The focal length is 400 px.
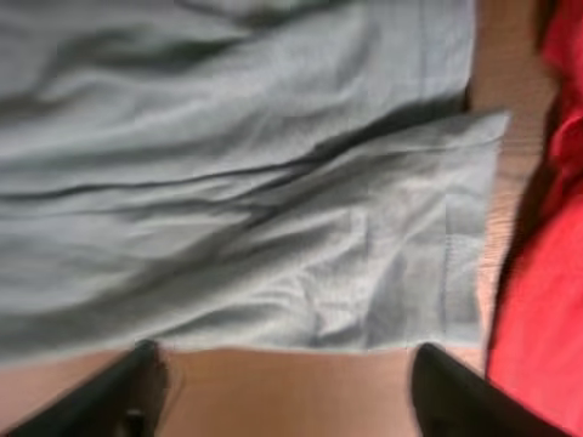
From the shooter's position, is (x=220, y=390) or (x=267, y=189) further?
(x=220, y=390)

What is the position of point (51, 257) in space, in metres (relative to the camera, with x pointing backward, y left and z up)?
(-0.207, 0.128, -0.021)

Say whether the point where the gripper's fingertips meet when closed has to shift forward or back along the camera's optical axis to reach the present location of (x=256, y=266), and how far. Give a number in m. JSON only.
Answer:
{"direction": "forward", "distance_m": 0.120}

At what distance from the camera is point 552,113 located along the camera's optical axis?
189mm

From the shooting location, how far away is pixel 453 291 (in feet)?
0.72

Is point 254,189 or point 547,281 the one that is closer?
point 254,189

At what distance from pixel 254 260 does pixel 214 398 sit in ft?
0.35

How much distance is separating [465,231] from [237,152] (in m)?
0.13

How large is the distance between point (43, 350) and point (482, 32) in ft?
0.94

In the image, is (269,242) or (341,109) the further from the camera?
(269,242)

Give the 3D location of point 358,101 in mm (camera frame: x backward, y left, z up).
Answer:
(-183, -31, 55)

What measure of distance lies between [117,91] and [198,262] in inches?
3.68

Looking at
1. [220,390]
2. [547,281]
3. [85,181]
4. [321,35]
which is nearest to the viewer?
[321,35]

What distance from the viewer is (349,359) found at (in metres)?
0.25

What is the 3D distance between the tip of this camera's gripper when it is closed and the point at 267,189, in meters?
0.12

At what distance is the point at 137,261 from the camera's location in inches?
8.30

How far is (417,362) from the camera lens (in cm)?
9.2

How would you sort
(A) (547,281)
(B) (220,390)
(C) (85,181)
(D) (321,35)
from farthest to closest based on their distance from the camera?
(B) (220,390) > (A) (547,281) > (C) (85,181) > (D) (321,35)

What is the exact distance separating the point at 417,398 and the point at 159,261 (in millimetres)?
157

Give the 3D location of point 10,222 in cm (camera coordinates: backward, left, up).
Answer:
(-19.9, 14.4, -0.2)

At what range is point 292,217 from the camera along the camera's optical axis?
20.5 centimetres

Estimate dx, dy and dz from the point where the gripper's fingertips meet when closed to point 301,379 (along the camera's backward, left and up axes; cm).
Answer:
(-15.6, -0.8, -6.8)

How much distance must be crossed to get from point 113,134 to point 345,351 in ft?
0.57

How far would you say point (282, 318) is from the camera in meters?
0.23

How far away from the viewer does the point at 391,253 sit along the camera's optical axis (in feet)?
0.71

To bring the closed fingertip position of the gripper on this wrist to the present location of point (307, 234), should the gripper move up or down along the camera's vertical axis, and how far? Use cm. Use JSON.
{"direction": "up", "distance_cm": 2.6}

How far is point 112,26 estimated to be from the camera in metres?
0.17
